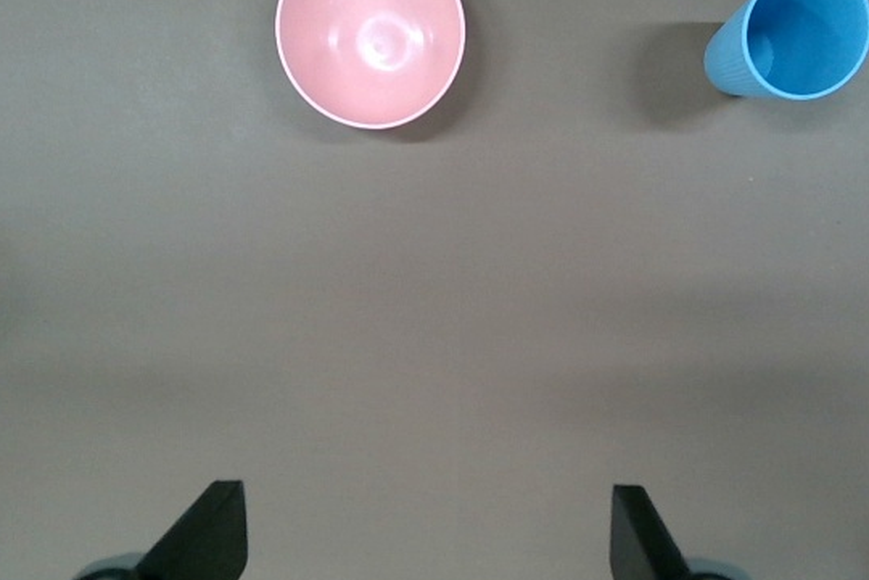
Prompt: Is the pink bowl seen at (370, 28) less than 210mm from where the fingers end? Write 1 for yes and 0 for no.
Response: 0

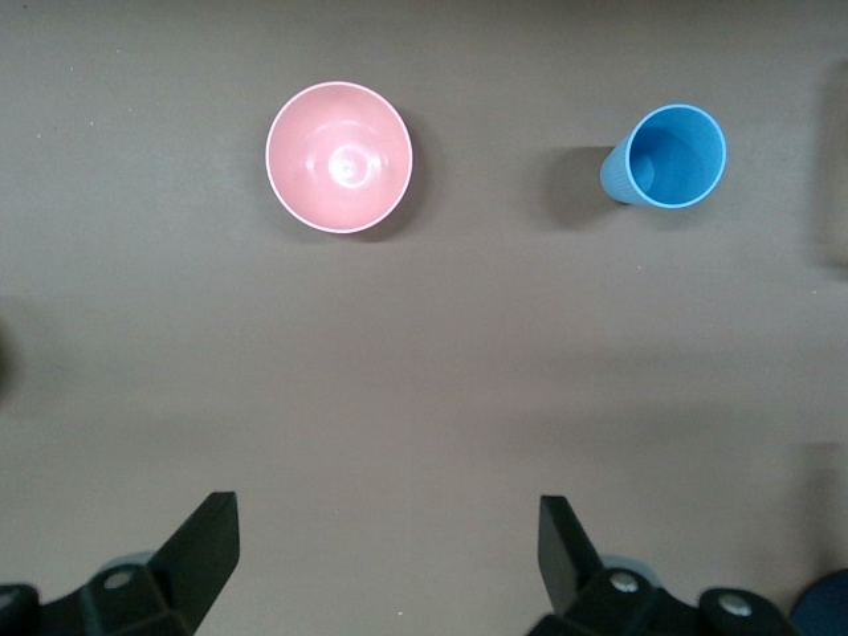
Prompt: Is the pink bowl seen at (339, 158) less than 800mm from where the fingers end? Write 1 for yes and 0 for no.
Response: 1

